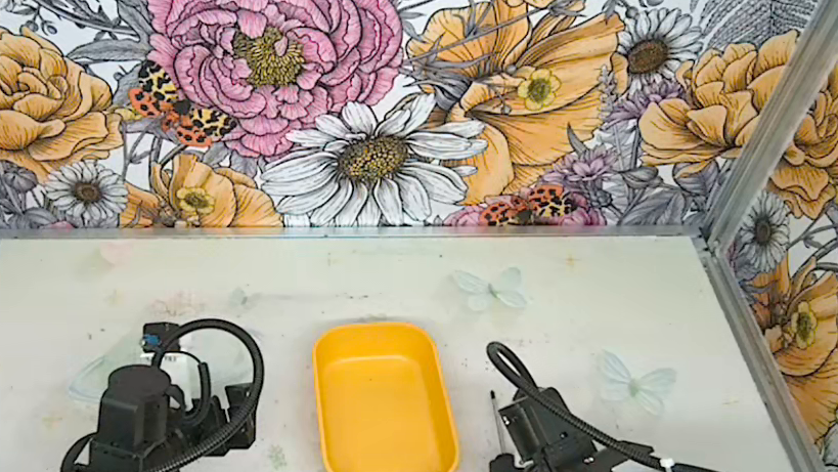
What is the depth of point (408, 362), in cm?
107.1
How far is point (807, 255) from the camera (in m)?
1.064
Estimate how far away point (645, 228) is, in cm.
129.1
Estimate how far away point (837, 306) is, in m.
1.006
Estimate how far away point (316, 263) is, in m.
1.205
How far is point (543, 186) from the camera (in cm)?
122.3
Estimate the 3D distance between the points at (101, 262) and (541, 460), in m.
0.742
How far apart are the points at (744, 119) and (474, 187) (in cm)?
39.4
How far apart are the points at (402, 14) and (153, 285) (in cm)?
52.5
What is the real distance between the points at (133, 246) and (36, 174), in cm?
18.1
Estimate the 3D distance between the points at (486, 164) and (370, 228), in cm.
21.7
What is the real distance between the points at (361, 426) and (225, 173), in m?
0.458
